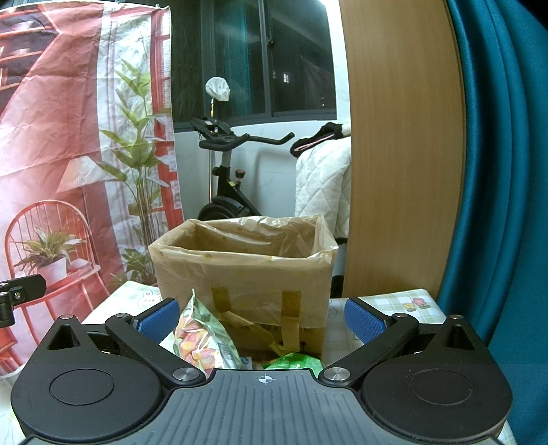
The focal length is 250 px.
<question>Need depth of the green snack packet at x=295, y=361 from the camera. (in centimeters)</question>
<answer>37</answer>
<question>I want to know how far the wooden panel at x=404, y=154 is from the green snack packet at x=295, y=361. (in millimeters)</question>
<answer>575</answer>
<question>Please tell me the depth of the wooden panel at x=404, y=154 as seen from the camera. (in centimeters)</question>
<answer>59</answer>
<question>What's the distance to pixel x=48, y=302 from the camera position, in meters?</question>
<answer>0.80</answer>
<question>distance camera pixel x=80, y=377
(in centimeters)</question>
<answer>4</answer>
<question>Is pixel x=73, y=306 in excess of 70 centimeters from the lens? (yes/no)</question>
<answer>Yes.</answer>
